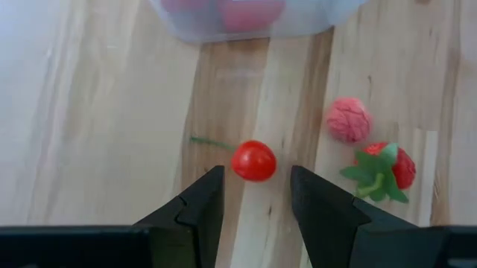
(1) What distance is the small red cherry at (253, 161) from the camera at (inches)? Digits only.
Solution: 5.2
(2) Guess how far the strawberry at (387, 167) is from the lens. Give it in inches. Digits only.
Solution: 5.2
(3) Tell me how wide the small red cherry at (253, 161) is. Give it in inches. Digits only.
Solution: 1.0
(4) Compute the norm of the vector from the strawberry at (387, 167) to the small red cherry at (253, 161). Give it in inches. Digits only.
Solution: 2.9
